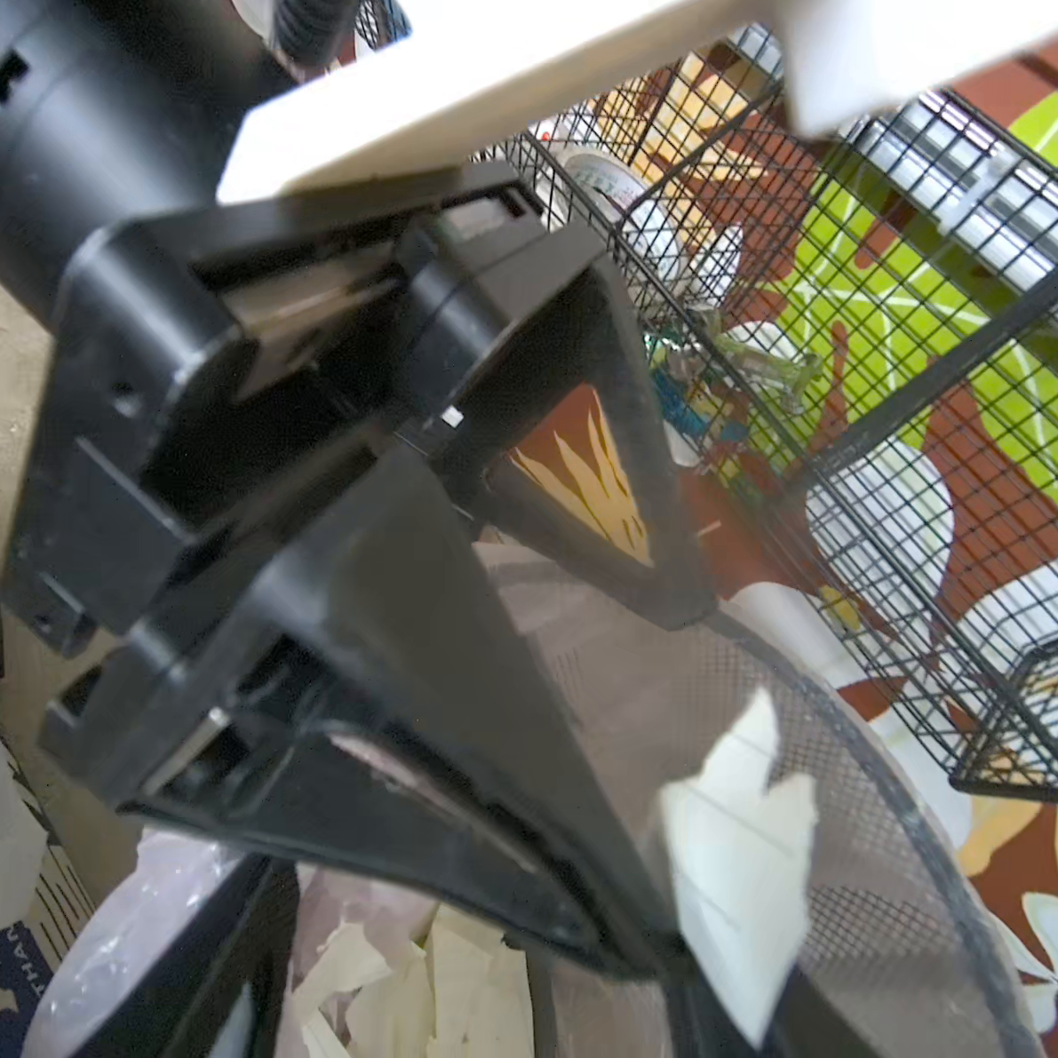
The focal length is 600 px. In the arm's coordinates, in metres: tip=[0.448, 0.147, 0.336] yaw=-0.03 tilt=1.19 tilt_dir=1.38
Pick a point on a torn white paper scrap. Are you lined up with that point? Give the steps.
Torn white paper scrap: pixel (738, 879)
Spot straight below the gripper: (471, 864)
Offset right in the picture ≈ 0.022 m
Offset up in the picture ≈ -0.006 m
Picture right, in the arm's axes = (cos(yaw), sin(yaw)) = (cos(-0.03), sin(-0.03)) = (1.000, -0.030)
Picture up, in the arm's axes = (-sin(yaw), cos(yaw)) = (0.030, 1.000)
Move = offset right × picture right + offset up × picture up = 0.022 × (1.000, -0.030) + (-0.006) × (0.030, 1.000) = (0.022, -0.007) m
Goal = tip + move = (0.448, 0.147) + (0.022, -0.007) = (0.470, 0.140) m
Length of the move = √(0.022² + (-0.007)²) = 0.023 m
Lined up (within 0.02 m)? 0.023 ≥ 0.02, so no
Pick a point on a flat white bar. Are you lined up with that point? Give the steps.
Flat white bar: pixel (541, 75)
Spot straight below the gripper: (471, 864)
Offset right in the picture ≈ -0.027 m, after correcting for the viewing angle (in raw pixels, the point is right of the landing spot)
Offset up in the picture ≈ 0.050 m
Picture right, in the arm's axes = (cos(yaw), sin(yaw)) = (cos(-0.03), sin(-0.03)) = (1.000, -0.030)
Picture up, in the arm's axes = (-sin(yaw), cos(yaw)) = (0.030, 1.000)
Move = offset right × picture right + offset up × picture up = -0.027 × (1.000, -0.030) + 0.050 × (0.030, 1.000) = (-0.025, 0.051) m
Goal = tip + move = (0.448, 0.147) + (-0.025, 0.051) = (0.423, 0.198) m
Length of the move = √((-0.025)² + 0.051²) = 0.057 m
Lined up (within 0.02 m)? 0.057 ≥ 0.02, so no
